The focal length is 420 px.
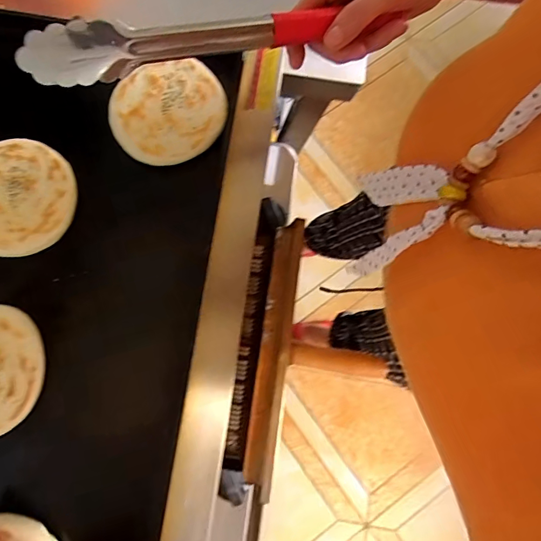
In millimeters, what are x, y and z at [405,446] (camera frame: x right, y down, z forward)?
(367, 497, 1355)

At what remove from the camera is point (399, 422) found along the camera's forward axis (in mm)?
1356

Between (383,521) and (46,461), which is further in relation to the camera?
(383,521)

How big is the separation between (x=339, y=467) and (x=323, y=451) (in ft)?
0.196

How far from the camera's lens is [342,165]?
140.7 centimetres

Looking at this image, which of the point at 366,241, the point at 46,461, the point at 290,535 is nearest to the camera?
the point at 46,461

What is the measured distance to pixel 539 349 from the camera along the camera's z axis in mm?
191

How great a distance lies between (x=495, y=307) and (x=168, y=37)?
9.88 inches

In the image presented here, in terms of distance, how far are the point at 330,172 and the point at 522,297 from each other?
1.234m

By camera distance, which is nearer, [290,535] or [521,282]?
[521,282]

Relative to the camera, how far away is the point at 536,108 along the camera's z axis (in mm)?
224

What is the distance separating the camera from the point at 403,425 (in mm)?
1356

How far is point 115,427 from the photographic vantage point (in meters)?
0.439

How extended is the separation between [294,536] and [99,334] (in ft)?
3.589

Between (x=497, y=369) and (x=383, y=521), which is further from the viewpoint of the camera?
(x=383, y=521)

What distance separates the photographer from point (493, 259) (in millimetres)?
225

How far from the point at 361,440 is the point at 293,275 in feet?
3.290

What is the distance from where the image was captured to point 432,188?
0.969 ft

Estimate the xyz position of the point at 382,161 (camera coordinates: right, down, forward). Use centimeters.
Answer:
(34.8, -36.5, 142.5)

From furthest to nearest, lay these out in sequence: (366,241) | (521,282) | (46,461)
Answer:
(366,241), (46,461), (521,282)

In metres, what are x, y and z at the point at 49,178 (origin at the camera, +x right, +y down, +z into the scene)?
(-0.233, -0.098, 0.399)

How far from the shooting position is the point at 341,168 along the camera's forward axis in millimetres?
1401

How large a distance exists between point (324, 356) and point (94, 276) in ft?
0.892
